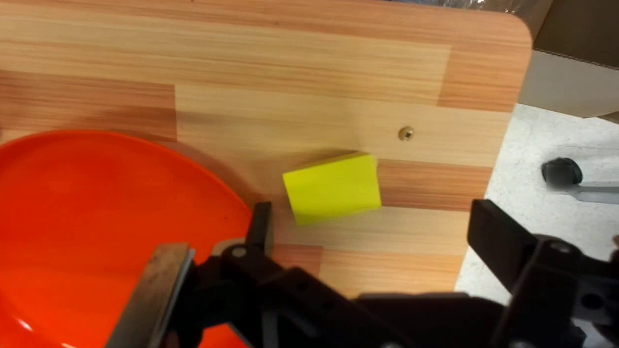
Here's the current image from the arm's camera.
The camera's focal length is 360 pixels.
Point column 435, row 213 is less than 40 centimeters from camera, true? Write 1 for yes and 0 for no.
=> 1
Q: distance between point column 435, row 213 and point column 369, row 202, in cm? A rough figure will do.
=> 4 centimeters.
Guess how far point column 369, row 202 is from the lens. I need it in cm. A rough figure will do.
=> 18 centimeters.
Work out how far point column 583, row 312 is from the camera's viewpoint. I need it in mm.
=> 114 millimeters.
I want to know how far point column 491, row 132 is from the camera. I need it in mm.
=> 186 millimeters.
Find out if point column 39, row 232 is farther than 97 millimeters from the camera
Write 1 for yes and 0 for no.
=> 1
